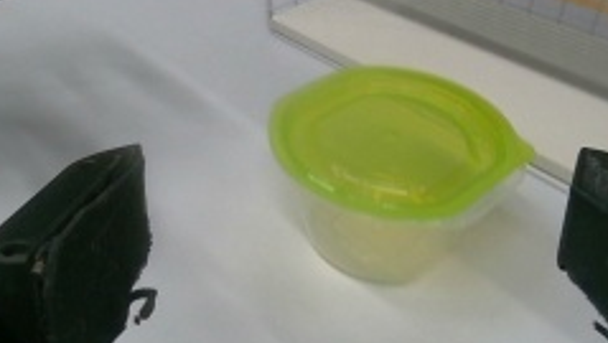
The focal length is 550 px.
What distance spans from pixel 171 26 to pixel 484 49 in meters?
0.25

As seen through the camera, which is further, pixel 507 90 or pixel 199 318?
pixel 507 90

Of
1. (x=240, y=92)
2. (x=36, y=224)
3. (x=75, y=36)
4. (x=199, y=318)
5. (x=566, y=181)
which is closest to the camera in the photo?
(x=36, y=224)

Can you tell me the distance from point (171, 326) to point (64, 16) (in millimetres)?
337

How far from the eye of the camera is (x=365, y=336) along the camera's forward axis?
0.782 ft

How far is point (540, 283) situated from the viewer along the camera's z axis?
0.26m

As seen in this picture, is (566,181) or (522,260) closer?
(522,260)

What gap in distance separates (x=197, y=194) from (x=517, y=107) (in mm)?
200

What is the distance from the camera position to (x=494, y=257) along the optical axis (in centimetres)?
27.0

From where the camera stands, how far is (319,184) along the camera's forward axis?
0.22 meters

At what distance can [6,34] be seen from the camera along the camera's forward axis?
445 mm

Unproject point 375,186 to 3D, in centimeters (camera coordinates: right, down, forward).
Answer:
(2.9, 0.6, 22.6)

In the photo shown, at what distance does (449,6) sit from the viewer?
44.4 cm

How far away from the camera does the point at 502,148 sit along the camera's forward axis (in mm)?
234

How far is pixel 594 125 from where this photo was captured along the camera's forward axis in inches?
12.74

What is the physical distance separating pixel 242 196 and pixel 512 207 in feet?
0.47

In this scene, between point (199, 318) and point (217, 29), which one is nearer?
point (199, 318)

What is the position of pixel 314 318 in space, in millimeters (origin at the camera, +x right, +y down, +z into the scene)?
(4, 65, 246)

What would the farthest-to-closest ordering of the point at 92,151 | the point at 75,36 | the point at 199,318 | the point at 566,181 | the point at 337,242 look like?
the point at 75,36 → the point at 92,151 → the point at 566,181 → the point at 337,242 → the point at 199,318

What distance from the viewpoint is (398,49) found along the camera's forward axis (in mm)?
395

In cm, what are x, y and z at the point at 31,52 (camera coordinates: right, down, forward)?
(-21.2, -9.3, 42.4)

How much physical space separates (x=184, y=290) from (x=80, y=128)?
0.15 m

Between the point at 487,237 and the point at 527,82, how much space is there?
0.435 feet
